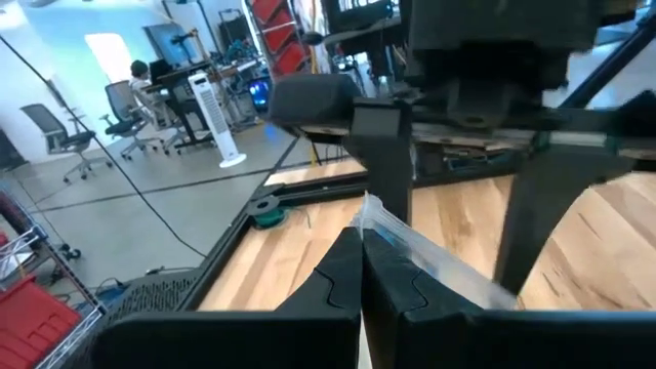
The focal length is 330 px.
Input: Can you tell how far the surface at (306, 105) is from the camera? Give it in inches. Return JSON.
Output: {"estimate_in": 5.9}
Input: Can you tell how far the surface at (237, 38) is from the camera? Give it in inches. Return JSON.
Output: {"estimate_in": 164.5}
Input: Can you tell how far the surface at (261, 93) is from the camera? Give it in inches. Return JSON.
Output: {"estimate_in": 159.0}
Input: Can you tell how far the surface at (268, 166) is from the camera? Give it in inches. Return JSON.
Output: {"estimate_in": 123.0}
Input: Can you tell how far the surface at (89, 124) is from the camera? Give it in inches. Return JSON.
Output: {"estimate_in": 170.3}
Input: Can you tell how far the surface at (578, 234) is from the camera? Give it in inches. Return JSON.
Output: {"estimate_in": 16.3}
